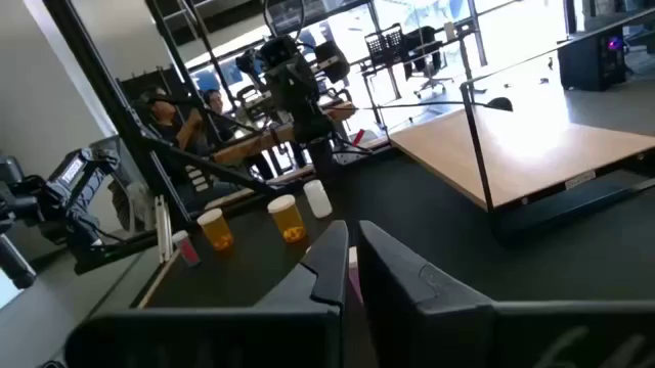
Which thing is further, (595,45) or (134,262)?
(595,45)

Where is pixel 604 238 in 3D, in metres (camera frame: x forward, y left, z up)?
(0.304, -0.256, -0.050)

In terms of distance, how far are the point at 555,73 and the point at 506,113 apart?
11.350 feet

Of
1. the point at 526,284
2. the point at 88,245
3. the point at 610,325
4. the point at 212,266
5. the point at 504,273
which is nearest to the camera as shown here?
the point at 610,325

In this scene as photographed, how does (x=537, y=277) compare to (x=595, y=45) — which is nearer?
(x=537, y=277)

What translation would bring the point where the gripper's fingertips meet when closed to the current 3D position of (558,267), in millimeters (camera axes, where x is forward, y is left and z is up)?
(185, -196, -55)

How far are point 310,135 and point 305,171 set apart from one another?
0.414 ft

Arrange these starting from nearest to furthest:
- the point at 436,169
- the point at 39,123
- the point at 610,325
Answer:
the point at 610,325
the point at 436,169
the point at 39,123

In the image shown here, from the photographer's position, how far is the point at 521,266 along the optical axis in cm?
31.7

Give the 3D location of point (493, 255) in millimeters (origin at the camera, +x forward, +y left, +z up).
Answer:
(348, -175, -74)

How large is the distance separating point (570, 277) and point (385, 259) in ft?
0.94

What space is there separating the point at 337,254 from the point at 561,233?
0.36 meters

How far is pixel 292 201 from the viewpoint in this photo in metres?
0.55

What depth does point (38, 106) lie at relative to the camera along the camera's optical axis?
8.833 ft

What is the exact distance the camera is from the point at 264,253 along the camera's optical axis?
554 mm

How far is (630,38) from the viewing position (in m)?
2.96

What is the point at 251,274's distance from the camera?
50.5 centimetres

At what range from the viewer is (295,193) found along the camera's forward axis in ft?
2.50

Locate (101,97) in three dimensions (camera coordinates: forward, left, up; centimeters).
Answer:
(64.0, 43.7, 16.9)

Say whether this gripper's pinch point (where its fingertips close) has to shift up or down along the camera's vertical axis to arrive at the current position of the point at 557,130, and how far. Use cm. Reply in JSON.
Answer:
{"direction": "up", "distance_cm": 9.6}

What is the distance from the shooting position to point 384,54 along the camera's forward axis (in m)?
3.31

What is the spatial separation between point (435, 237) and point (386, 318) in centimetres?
35.0

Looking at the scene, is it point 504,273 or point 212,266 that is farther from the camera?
point 212,266

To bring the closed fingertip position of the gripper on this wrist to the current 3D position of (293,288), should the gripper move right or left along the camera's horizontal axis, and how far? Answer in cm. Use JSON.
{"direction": "left", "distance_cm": 1.7}

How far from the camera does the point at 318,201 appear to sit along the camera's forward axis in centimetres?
59.8

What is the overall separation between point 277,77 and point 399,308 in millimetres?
498

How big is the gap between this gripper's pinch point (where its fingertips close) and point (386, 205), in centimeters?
43.7
